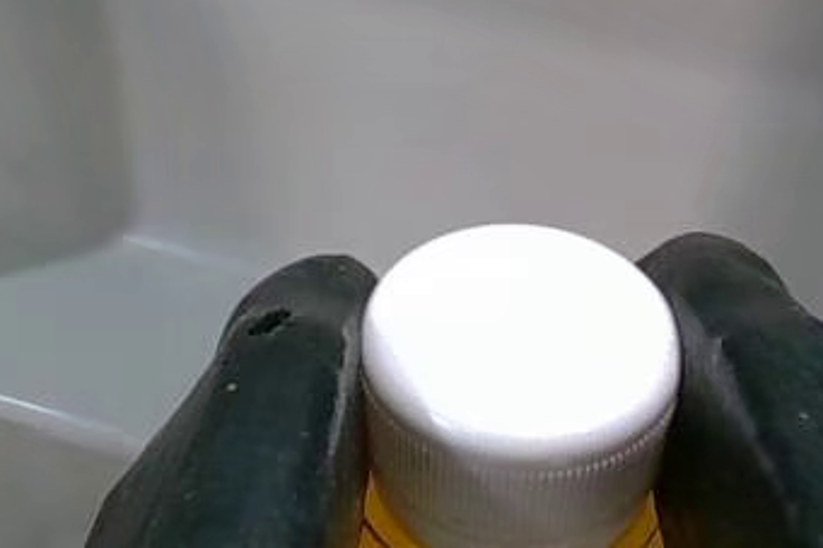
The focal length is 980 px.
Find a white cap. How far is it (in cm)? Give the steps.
Pixel: (520, 346)
Edges: (370, 400), (674, 400)
Size in pixels = 674 - 370 = 304 px
True size: about 2.4 cm
Distance = focal length * true size / size in pixels = 980 * 2.4 / 304 = 7.7 cm
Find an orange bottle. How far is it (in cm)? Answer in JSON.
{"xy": [520, 455], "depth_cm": 7.3}
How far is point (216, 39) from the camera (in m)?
0.226
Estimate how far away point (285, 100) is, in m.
0.229
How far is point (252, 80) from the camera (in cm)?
22.9
